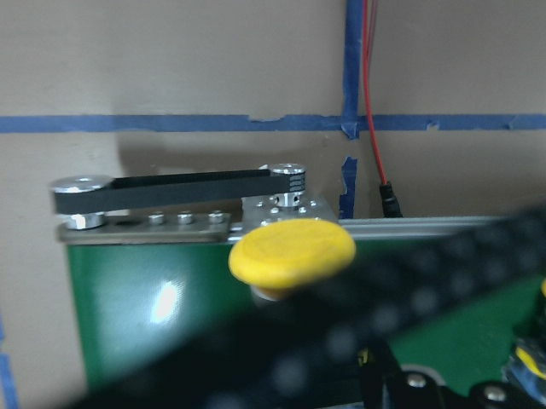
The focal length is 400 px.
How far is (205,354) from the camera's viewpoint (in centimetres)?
12.0

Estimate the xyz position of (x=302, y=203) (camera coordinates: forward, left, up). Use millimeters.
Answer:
(226, -15, 2)

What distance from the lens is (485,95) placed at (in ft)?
0.80

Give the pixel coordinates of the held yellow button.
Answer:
(292, 252)

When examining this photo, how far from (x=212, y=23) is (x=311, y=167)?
102mm

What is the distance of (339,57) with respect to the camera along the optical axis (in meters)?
0.23

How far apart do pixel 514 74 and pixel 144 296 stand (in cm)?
25.0

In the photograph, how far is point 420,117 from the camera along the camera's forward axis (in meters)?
0.25

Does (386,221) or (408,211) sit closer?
(386,221)

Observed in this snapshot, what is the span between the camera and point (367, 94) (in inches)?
9.40

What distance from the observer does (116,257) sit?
0.614 feet

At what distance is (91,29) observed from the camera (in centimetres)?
22.1

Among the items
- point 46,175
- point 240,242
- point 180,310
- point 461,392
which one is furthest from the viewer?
point 46,175

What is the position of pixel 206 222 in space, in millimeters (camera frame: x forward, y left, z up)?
(193, 33, -8)

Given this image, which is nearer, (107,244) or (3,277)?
(107,244)

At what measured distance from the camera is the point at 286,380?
114 millimetres

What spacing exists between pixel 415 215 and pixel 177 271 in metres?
0.16

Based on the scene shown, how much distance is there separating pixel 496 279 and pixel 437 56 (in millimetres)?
136
